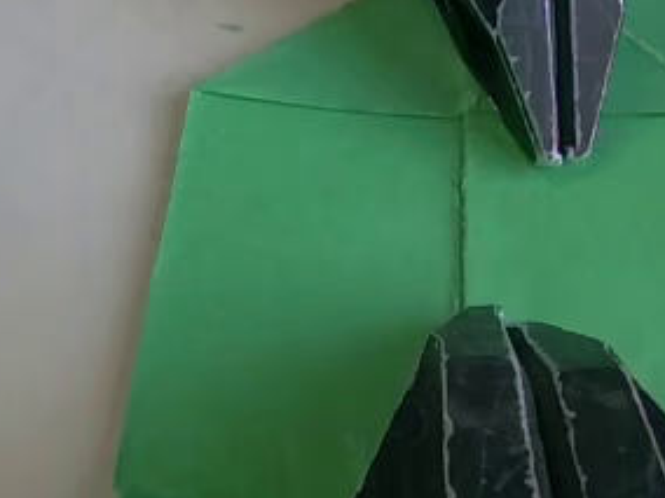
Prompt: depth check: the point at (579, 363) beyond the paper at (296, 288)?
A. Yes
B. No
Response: B

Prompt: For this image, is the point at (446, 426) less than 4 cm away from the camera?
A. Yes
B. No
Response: B

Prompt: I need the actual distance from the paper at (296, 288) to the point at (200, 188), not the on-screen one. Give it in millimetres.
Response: 19 mm

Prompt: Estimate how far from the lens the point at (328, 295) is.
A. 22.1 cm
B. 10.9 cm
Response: B

